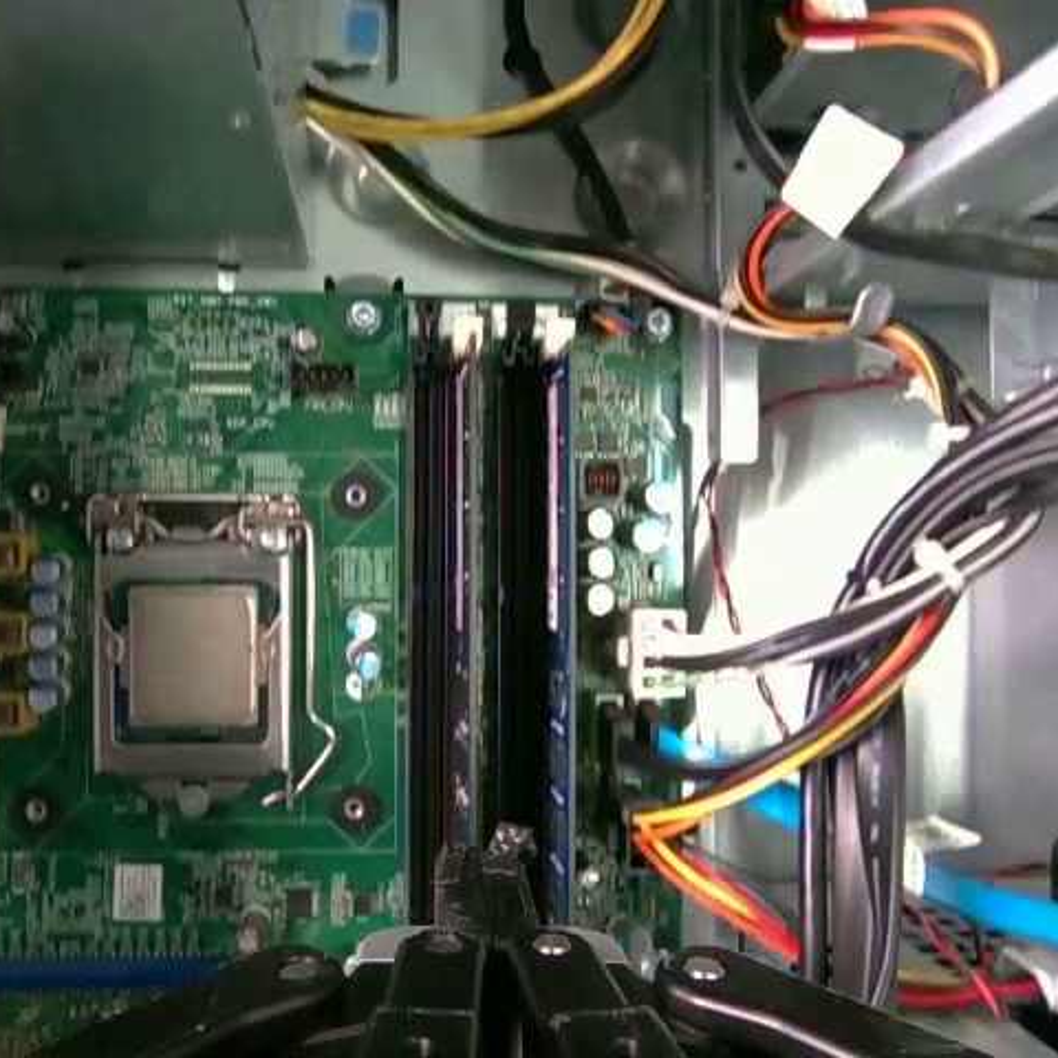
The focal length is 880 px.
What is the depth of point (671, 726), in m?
0.211
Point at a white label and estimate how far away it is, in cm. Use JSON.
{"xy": [137, 882], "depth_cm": 20.7}
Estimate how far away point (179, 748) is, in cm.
20.3
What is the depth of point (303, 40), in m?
0.198
